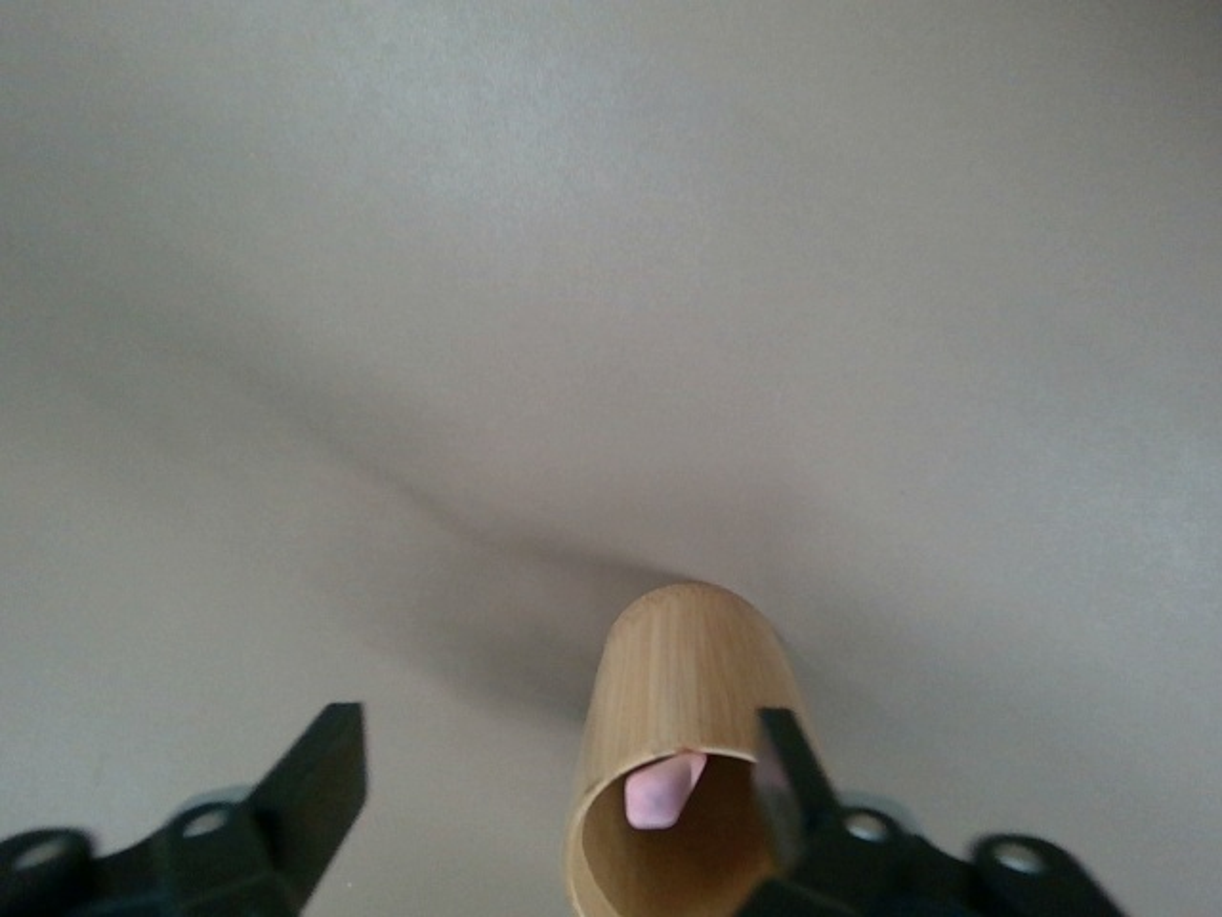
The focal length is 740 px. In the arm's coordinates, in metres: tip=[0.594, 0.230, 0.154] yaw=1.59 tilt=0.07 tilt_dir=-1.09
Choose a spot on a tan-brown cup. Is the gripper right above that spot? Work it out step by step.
Tan-brown cup: pixel (690, 667)
Where the gripper would land: (607, 550)
Offset right in the picture ≈ 0.031 m
Offset up in the picture ≈ -0.020 m
Picture right, in the arm's axes = (cos(yaw), sin(yaw)) = (cos(1.59), sin(1.59)) = (-0.019, 1.000)
Picture up, in the arm's axes = (-sin(yaw), cos(yaw)) = (-1.000, -0.019)
Move = offset right × picture right + offset up × picture up = 0.031 × (-0.019, 1.000) + (-0.020) × (-1.000, -0.019) = (0.019, 0.031) m
New position = tip + move = (0.594, 0.230) + (0.019, 0.031) = (0.613, 0.261) m
Distance to move = √(0.019² + 0.031²) = 0.036 m
Lined up (within 0.02 m)? 0.036 ≥ 0.02, so no
